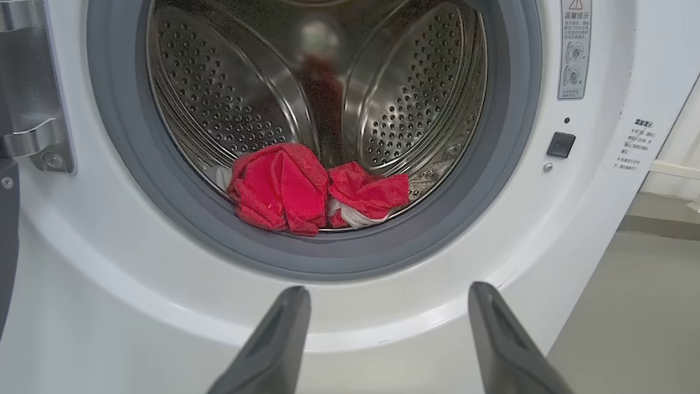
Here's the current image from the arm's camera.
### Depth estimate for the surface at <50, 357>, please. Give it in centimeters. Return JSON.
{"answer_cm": 39.7}

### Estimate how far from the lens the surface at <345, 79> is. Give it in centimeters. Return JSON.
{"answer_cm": 58.0}

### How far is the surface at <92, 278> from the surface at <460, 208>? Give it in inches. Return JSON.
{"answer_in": 12.6}

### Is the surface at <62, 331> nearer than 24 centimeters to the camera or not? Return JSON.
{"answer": false}

